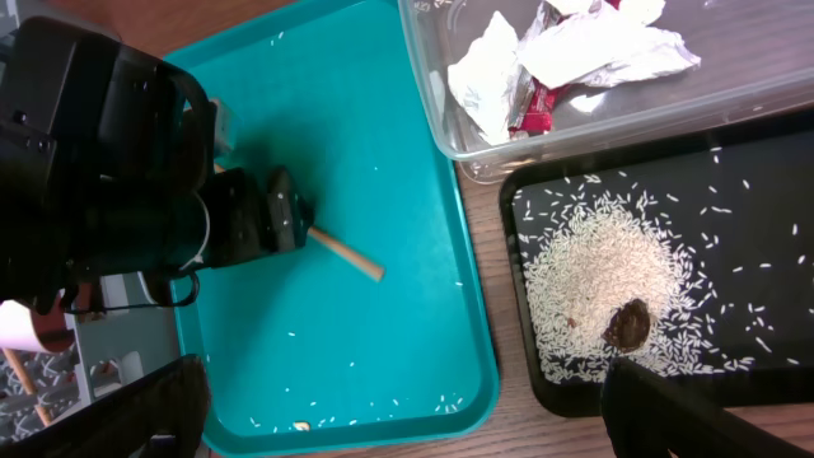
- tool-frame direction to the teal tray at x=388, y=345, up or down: down
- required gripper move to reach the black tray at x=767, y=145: right: 0.27 m, then up: 0.00 m, then forward: 0.23 m
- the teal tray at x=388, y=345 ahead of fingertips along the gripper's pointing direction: 0.22 m
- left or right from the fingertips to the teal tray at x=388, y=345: left
